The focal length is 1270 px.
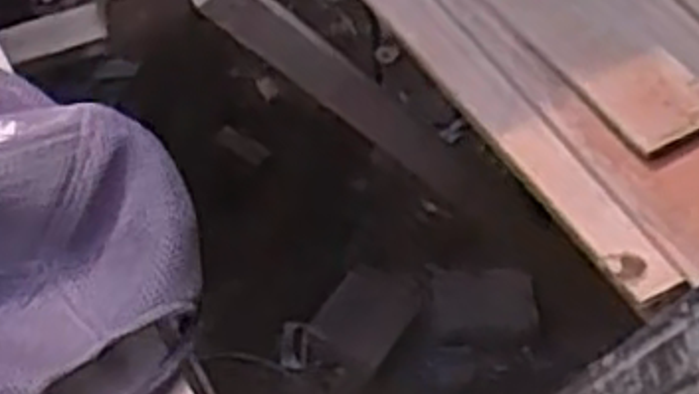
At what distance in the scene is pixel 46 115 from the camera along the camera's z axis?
0.703m

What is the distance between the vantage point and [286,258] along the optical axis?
7.966 feet

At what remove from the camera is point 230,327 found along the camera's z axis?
7.709ft

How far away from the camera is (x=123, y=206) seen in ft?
2.244

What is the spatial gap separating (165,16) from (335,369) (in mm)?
1090

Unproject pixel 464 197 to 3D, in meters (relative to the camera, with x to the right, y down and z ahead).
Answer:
(0.216, 0.000, 2.421)

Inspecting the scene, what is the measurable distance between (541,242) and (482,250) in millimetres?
111

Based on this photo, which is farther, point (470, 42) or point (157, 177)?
point (470, 42)

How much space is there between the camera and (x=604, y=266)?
1054mm

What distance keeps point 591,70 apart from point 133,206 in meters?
0.568

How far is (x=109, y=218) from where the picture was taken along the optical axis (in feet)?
2.247

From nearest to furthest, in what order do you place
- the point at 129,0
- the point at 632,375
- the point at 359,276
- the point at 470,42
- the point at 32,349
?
the point at 32,349 < the point at 632,375 < the point at 470,42 < the point at 129,0 < the point at 359,276

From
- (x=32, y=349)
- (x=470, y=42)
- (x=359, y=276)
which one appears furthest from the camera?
(x=359, y=276)

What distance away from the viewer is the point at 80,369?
63.7cm

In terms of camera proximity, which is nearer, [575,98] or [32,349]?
[32,349]

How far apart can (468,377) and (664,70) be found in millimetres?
1223

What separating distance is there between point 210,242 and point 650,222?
1476 millimetres

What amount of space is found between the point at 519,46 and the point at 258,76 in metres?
1.468

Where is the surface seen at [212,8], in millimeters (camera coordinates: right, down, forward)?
(-145, -199, 1352)

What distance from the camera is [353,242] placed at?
2.436 meters

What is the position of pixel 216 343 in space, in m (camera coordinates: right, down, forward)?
(-0.245, 0.270, 2.337)

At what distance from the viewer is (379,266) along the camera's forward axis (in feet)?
7.907

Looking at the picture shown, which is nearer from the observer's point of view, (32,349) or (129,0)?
(32,349)
